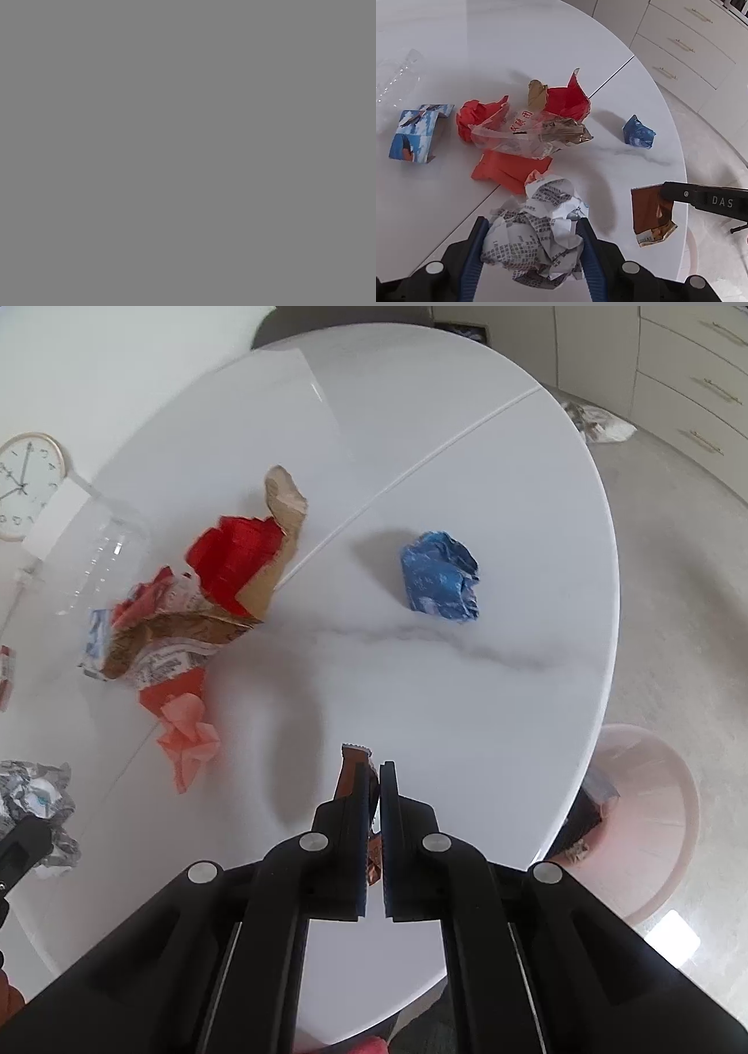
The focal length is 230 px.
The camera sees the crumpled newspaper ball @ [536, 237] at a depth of 101mm.
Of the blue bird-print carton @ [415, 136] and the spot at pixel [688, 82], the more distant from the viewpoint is the spot at pixel [688, 82].
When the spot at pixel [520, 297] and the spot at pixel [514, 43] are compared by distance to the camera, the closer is the spot at pixel [520, 297].
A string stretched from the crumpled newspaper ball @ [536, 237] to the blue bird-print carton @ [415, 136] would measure 192mm.
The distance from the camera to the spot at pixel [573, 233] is 109mm.
